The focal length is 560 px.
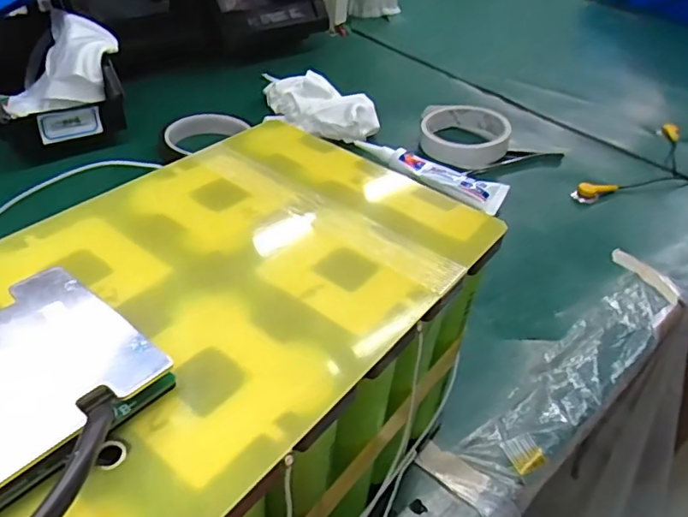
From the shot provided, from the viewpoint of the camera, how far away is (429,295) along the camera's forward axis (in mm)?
201

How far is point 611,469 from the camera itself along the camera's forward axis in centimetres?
53.1

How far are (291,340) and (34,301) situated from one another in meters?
0.08

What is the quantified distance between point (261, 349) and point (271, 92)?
1.532 ft

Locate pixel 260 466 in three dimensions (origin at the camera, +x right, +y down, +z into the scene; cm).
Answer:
(-2.2, 5.5, 14.8)

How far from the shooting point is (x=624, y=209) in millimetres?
519

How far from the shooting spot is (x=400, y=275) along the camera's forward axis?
208 millimetres

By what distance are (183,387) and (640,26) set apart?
3.359 ft

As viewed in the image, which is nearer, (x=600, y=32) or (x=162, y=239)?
(x=162, y=239)

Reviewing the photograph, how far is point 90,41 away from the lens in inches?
20.15

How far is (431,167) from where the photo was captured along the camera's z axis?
51.5cm

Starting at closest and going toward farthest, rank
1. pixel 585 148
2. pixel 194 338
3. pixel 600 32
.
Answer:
pixel 194 338 < pixel 585 148 < pixel 600 32

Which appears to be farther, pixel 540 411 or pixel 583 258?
pixel 583 258

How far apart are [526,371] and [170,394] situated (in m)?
0.26

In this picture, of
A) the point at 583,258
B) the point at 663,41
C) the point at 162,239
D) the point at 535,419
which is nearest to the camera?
the point at 162,239

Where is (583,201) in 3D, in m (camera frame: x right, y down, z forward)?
(0.224, -0.053, 0.522)

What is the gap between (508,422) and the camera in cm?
32.8

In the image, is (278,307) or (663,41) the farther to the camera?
(663,41)

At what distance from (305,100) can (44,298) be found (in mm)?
424

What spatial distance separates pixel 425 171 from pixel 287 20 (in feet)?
1.02

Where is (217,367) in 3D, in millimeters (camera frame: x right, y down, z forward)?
(-39, 34, 171)

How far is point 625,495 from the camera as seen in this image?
0.54m

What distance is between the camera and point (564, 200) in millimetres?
525
